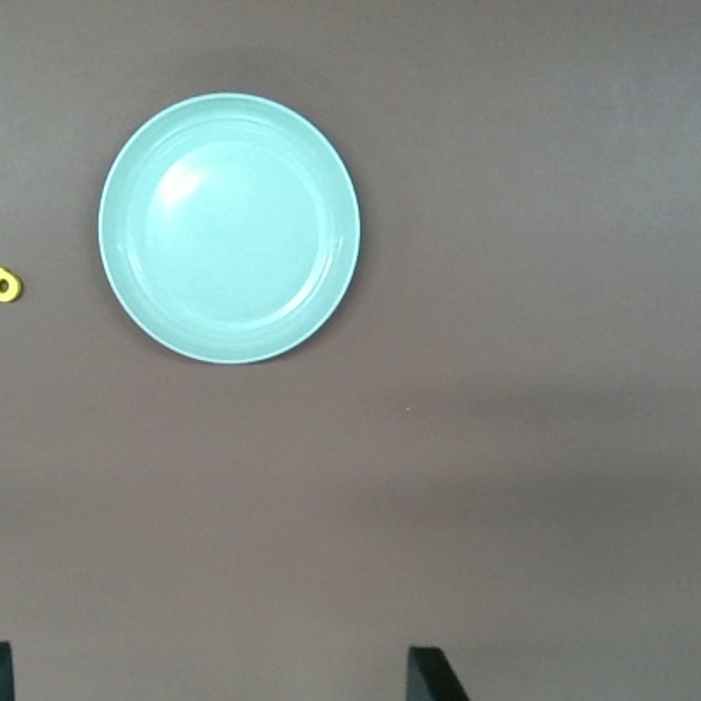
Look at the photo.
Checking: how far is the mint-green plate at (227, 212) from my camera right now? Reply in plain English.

0.524 m.

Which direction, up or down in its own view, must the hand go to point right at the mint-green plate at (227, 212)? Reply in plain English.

Should be up.

